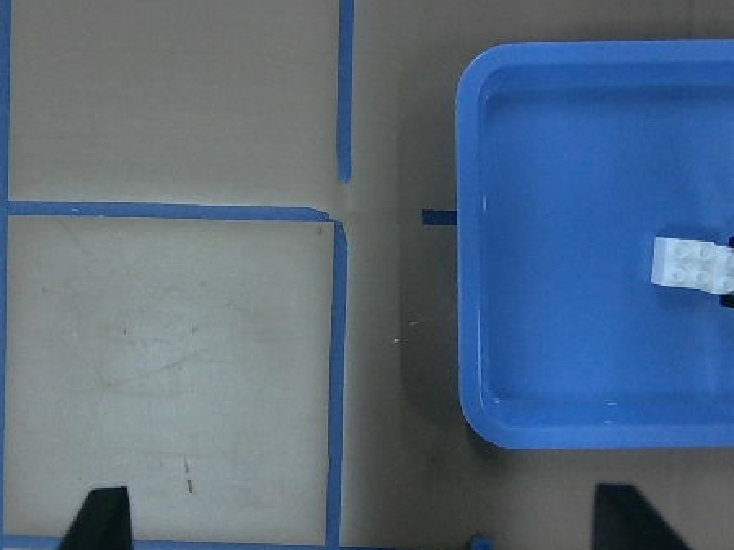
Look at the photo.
What translation, sideways and vertical only, points the jaws at the blue tray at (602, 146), in centimetres?
Right: 18.9 cm, up: 6.8 cm.
What is the projected distance from the fingertips to the blue tray along the approach direction, in centimetres?
37.7 cm.
